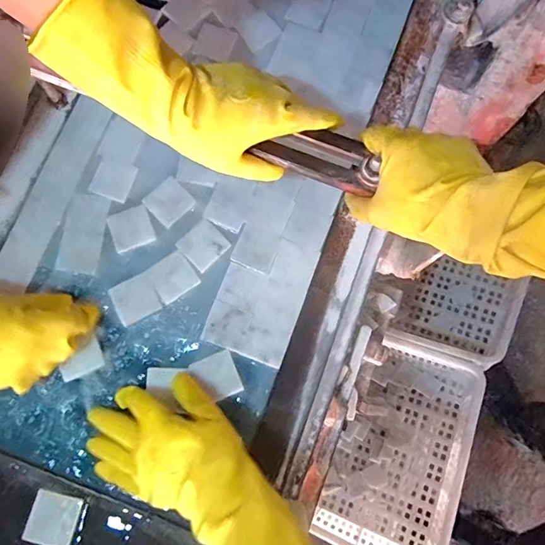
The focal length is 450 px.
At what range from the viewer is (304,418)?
1.668ft

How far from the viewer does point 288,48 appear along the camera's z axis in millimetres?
588

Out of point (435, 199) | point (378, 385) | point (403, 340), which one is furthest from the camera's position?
point (378, 385)

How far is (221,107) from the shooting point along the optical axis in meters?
0.393

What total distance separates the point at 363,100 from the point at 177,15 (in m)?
0.268

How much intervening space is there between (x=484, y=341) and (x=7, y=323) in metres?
1.003

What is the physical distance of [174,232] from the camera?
53.8 cm

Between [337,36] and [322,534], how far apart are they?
0.894 m

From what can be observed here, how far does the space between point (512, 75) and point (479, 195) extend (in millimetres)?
716

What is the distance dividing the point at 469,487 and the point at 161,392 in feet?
3.351

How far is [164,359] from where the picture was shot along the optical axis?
1.685ft

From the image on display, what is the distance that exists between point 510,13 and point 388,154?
42.0 centimetres

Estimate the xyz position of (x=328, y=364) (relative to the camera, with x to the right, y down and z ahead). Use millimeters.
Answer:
(65, 108, 523)

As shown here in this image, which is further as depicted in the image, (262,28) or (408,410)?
(408,410)

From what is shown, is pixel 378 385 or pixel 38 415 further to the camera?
pixel 378 385

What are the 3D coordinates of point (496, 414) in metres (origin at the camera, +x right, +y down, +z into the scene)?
(0.565, 0.357, 1.123)

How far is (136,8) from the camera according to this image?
342mm

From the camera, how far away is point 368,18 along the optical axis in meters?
0.599

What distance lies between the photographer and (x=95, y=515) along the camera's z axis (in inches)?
18.73

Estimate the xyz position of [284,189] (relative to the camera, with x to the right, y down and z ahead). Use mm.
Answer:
(14, -102, 548)

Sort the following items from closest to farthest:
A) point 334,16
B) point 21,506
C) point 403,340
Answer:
1. point 21,506
2. point 334,16
3. point 403,340

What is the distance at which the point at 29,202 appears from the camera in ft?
1.741

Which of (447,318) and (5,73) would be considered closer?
(5,73)
